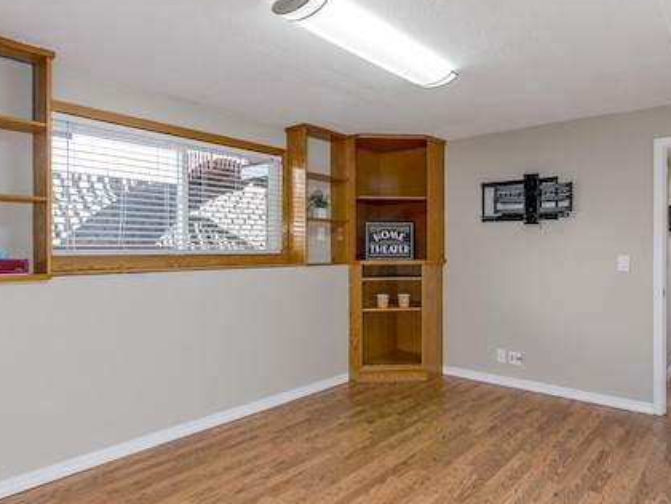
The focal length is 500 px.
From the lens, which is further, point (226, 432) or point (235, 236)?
point (235, 236)

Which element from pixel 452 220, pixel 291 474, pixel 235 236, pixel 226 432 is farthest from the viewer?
pixel 452 220

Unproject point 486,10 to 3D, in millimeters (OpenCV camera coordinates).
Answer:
(660, -1053, 2168)

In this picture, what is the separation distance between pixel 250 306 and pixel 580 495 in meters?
2.39

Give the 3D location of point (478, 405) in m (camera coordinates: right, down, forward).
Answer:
(1.10, 1.18, 3.87)

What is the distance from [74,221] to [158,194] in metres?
0.60

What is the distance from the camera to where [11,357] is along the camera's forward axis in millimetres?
2588

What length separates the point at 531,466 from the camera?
2.81m

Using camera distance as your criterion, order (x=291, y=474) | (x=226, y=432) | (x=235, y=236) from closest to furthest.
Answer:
(x=291, y=474)
(x=226, y=432)
(x=235, y=236)

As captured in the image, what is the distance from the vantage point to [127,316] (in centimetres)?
305

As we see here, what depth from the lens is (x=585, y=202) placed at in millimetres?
3973

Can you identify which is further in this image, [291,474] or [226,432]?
[226,432]

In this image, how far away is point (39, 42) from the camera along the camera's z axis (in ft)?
8.55

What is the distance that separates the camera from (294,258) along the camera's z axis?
428 centimetres

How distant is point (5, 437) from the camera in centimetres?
257

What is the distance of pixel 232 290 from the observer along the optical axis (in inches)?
144

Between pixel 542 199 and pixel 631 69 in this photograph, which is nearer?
pixel 631 69

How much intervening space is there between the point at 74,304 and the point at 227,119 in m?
1.81

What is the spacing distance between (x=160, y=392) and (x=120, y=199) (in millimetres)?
1279

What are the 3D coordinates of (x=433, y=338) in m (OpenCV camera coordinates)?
(0.93, 0.81, 4.74)

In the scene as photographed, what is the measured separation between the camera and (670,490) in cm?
251

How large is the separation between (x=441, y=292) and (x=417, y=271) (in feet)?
1.01

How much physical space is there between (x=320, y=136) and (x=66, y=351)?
8.92ft
